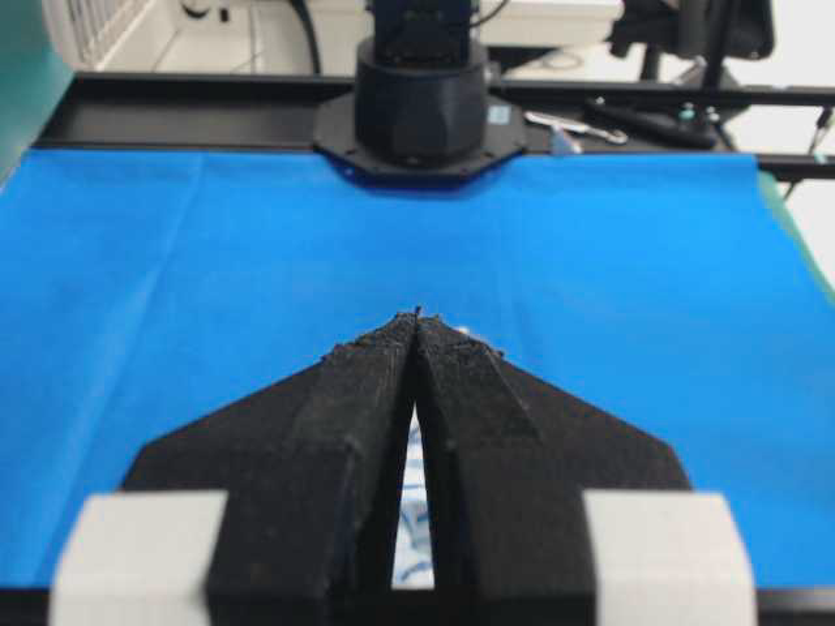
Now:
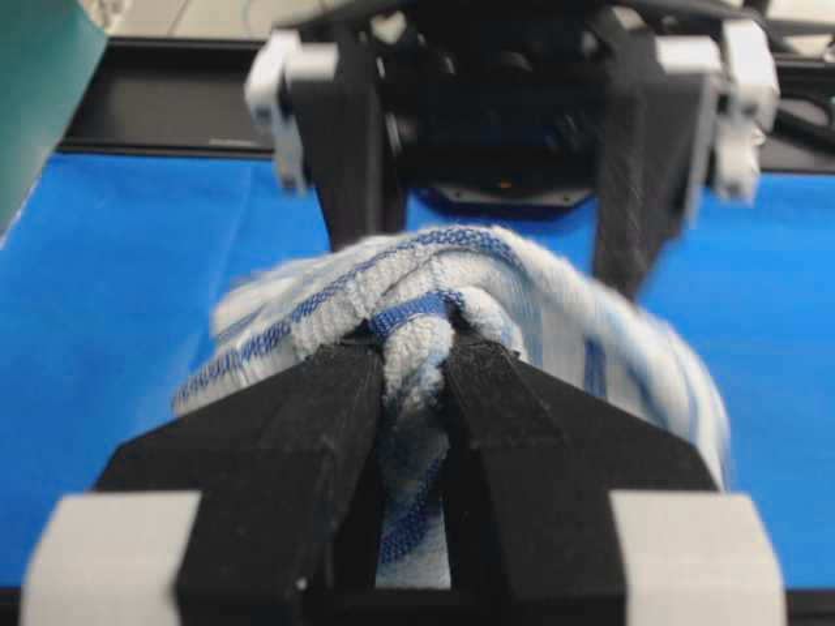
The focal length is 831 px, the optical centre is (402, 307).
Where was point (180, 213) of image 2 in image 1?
[140, 189]
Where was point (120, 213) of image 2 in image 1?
[88, 190]
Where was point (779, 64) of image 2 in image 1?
[636, 85]
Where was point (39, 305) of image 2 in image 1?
[20, 253]
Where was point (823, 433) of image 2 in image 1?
[664, 315]
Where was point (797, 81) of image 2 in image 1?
[652, 98]
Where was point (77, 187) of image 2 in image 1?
[50, 174]
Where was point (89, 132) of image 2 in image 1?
[58, 138]
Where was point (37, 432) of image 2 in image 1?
[21, 334]
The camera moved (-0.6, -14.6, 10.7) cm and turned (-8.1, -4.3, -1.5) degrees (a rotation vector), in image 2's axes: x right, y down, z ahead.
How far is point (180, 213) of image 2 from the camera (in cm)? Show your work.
Same point in image 1: (140, 189)
Lens distortion: small
Corrected for the turn = (140, 189) rotated by (8.1, 4.3, 1.5) degrees = (205, 63)
Parallax in y = 63 − 213 = -150 px
Pixels from centre = 63 − 307 = -244 px
Depth = (focal length × move down − pixels from centre × move ahead) / parallax = (831 × (-14.6) − (-244) × 10.7) / (-150) = (-12132.6 − (-2610.8)) / (-150) = -9521.8 / (-150) = 63.5 cm
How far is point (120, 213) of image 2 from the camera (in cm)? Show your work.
Same point in image 1: (88, 190)
Lens distortion: small
Corrected for the turn = (88, 190) rotated by (8.1, 4.3, 1.5) degrees = (154, 64)
Parallax in y = 64 − 213 = -149 px
Pixels from centre = 64 − 307 = -243 px
Depth = (focal length × move down − pixels from centre × move ahead) / parallax = (831 × (-14.6) − (-243) × 10.7) / (-149) = (-12132.6 − (-2600.1)) / (-149) = -9532.5 / (-149) = 64.0 cm
